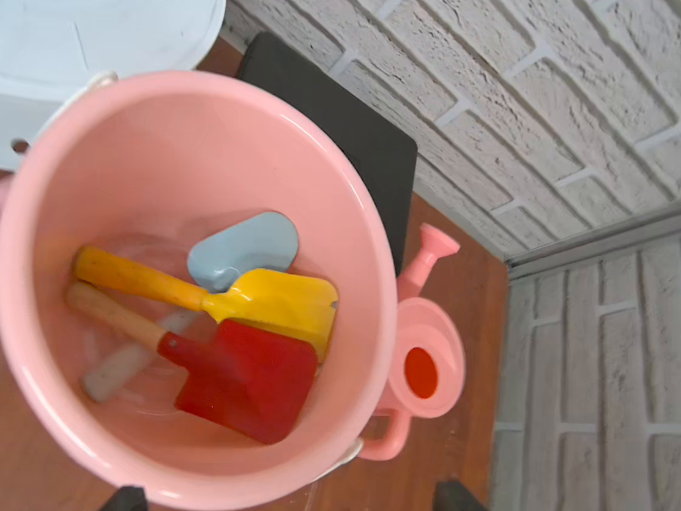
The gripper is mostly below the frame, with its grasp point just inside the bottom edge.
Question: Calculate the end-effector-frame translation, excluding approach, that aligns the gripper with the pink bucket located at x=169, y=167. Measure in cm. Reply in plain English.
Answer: Needs 9 cm left and 2 cm up to point at the pink bucket located at x=169, y=167.

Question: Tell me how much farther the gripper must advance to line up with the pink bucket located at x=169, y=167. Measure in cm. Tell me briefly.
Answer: About 22 cm along the axis.

